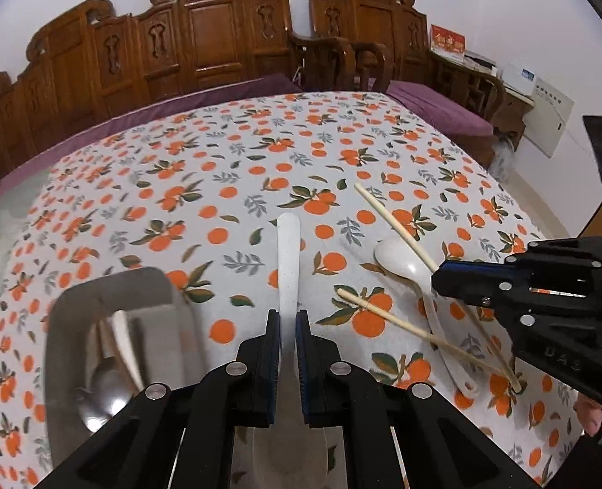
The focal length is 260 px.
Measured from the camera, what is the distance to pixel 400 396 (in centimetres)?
7.0

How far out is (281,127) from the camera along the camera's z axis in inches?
16.36

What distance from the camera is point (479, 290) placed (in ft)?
0.374

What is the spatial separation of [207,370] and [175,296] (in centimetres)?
6.4

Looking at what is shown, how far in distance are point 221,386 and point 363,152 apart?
0.372m

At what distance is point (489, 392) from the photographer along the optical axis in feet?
0.507

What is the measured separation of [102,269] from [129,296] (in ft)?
0.285

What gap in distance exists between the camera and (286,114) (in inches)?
18.00

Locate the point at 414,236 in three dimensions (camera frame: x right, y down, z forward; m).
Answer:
(0.122, -0.010, 0.264)

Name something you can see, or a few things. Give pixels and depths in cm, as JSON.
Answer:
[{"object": "metal spoon", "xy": [102, 385], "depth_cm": 14.5}, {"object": "counter", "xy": [225, 168], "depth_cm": 33.3}, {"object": "white plastic long-handled spoon", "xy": [289, 253], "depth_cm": 15.1}, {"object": "grey metal rectangular holder", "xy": [76, 317], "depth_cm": 15.7}]

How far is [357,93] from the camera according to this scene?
0.574m

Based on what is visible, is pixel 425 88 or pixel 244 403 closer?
pixel 244 403

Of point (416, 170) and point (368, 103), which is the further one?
point (368, 103)

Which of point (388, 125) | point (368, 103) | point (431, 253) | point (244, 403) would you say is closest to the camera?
point (244, 403)

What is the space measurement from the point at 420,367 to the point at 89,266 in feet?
1.130

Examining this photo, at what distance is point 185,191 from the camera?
0.300 m

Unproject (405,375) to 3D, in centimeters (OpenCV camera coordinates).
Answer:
(8.2, 10.0, 17.2)

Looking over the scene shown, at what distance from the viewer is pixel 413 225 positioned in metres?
0.275
